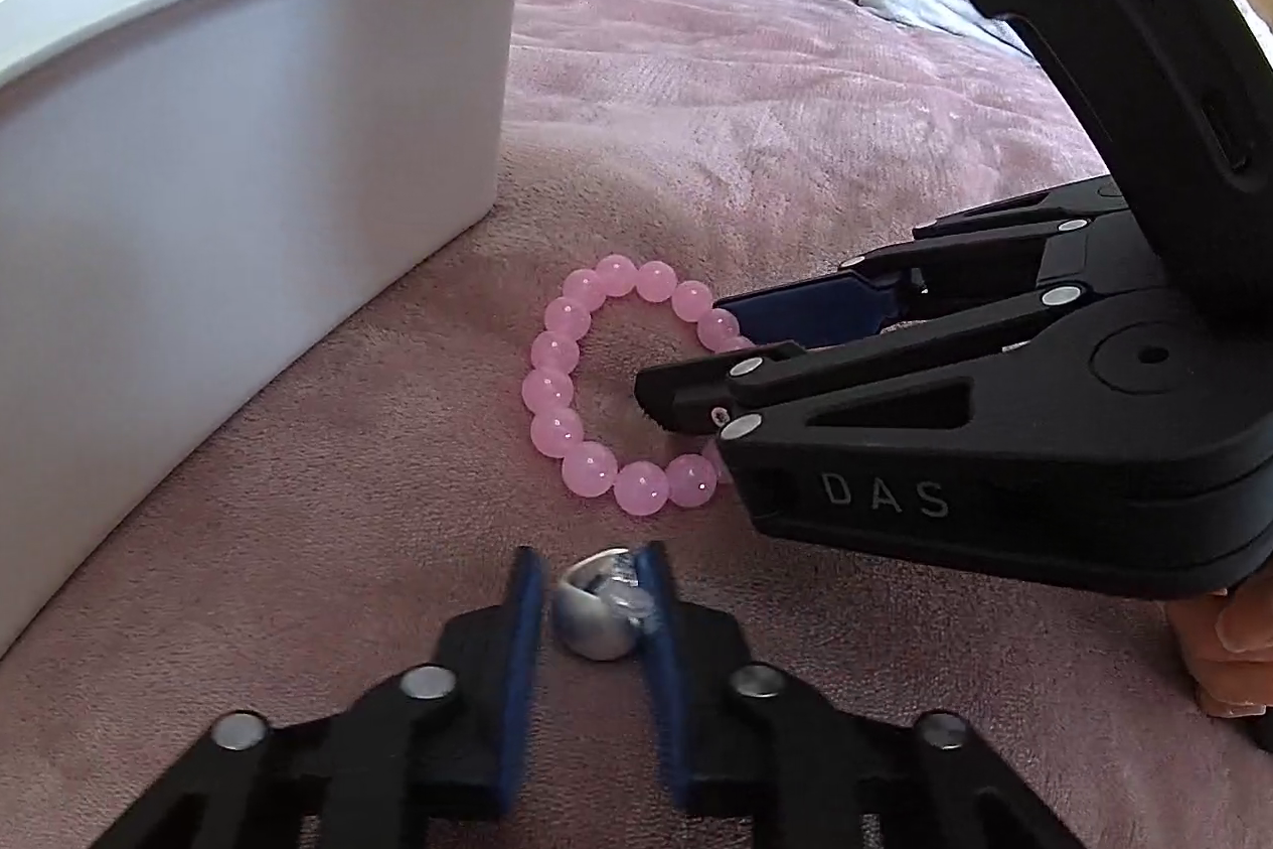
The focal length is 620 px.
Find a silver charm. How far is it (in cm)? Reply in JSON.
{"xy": [604, 611], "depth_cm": 9.8}
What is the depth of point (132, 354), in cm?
9.1
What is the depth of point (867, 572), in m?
0.111
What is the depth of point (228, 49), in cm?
7.5
